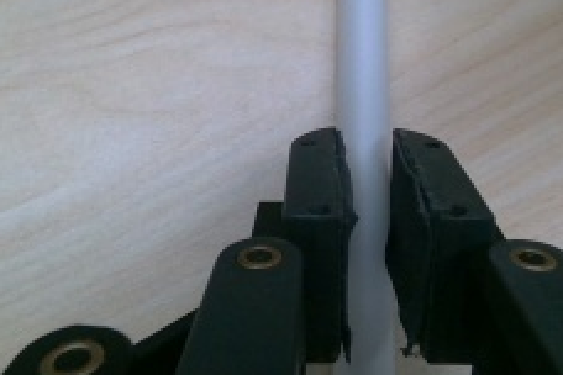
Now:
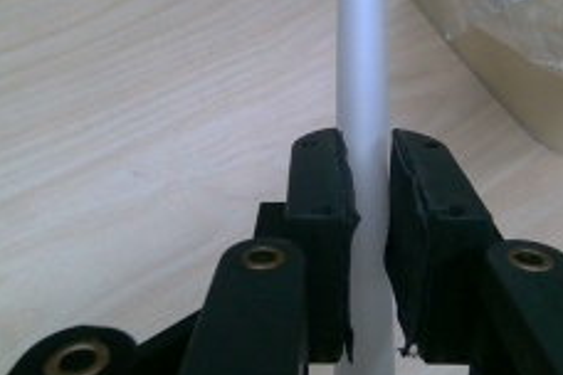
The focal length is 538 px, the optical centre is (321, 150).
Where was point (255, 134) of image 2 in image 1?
[179, 1]
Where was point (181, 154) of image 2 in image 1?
[36, 25]
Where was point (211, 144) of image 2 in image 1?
[94, 12]
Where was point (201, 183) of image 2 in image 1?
[60, 80]
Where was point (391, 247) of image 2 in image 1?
on the gripper
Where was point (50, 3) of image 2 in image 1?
out of view
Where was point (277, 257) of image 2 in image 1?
on the gripper
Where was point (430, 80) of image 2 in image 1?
out of view
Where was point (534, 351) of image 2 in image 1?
on the gripper
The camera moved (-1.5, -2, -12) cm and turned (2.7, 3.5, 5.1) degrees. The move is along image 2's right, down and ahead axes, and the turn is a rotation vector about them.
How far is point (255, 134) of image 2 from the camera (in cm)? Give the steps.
In image 1: (179, 1)
Lens distortion: small
Without the rotation = (179, 1) rotated by (-2.7, -3.5, -5.1) degrees = (133, 40)
Disparity in x = 133 - 255 = -122 px
Pixels from centre = 133 - 321 = -188 px
Depth = (focal length * move right - pixels from centre * move ahead) / disparity = (538 * (-1.5) - (-188) * (-12)) / (-122) = (-807 - 2256) / (-122) = -3063 / (-122) = 25.1 cm
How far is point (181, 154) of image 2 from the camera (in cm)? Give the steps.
In image 1: (36, 25)
Lens distortion: small
Without the rotation = (36, 25) rotated by (-2.7, -3.5, -5.1) degrees = (-14, 75)
Disparity in x = -14 - 181 = -195 px
Pixels from centre = -14 - 321 = -335 px
Depth = (focal length * move right - pixels from centre * move ahead) / disparity = (538 * (-1.5) - (-335) * (-12)) / (-195) = (-807 - 4020) / (-195) = -4827 / (-195) = 24.8 cm
